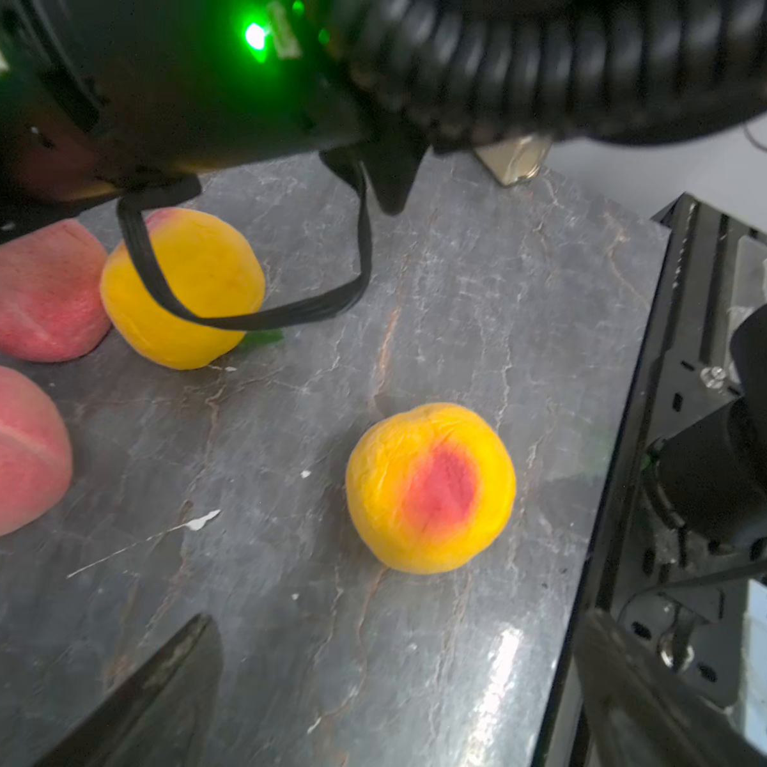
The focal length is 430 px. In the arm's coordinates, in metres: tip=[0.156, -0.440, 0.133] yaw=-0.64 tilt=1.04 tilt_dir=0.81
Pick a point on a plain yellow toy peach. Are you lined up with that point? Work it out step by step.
Plain yellow toy peach: pixel (428, 475)
Spot straight below the gripper: (344, 654)
Error right in the image ≈ 0.024 m
Error up in the image ≈ 0.057 m
Image right, in the arm's axes = (cos(yaw), sin(yaw)) = (cos(-0.64), sin(-0.64)) = (0.802, -0.597)
Image up, in the arm's axes = (-sin(yaw), cos(yaw)) = (0.597, 0.802)
Move = error right · image right + error up · image up = 0.024 · (0.802, -0.597) + 0.057 · (0.597, 0.802) = (0.053, 0.031) m
Target = tip + move = (0.156, -0.440) + (0.053, 0.031) = (0.209, -0.409) m
Distance to move = √(0.053² + 0.031²) = 0.061 m
Lined up (within 0.02 m)? 0.061 ≥ 0.02, so no
